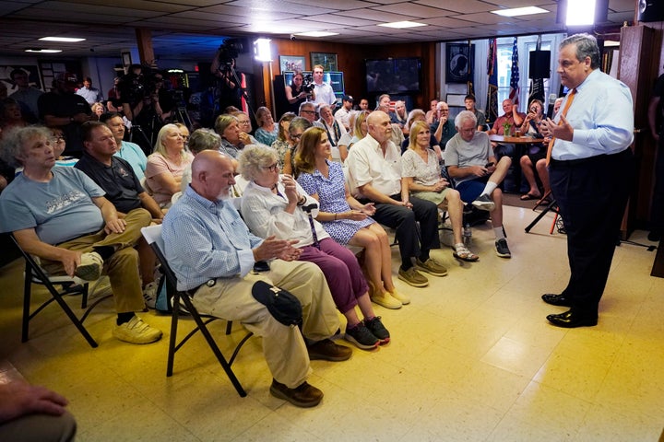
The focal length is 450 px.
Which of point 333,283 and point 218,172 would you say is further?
point 333,283

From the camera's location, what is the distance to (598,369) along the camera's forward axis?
2.16 metres

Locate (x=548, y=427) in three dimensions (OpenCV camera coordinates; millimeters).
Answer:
(871, 834, 1813)

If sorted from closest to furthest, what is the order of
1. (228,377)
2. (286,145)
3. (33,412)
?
(33,412)
(228,377)
(286,145)

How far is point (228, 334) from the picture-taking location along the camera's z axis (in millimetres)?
2637

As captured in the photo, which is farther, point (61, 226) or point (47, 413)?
point (61, 226)

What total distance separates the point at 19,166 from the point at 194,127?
12.1 ft

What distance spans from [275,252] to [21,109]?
4609mm

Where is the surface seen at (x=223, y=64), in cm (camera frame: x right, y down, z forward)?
(-159, -230, 662)

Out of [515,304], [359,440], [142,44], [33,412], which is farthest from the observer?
[142,44]

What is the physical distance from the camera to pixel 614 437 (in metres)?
1.74

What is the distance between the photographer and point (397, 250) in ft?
12.9

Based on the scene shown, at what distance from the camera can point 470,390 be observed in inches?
80.9

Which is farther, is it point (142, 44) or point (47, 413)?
point (142, 44)

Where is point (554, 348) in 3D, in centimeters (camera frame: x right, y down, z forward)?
(117, 67, 236)

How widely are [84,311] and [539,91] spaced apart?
339 inches

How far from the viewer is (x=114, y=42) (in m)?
7.93

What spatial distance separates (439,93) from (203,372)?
9.04m

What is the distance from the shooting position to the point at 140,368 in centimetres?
234

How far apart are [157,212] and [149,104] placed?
269 cm

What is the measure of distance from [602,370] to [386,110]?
4891 mm

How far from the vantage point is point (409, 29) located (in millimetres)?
7500

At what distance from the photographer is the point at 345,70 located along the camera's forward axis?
9703mm
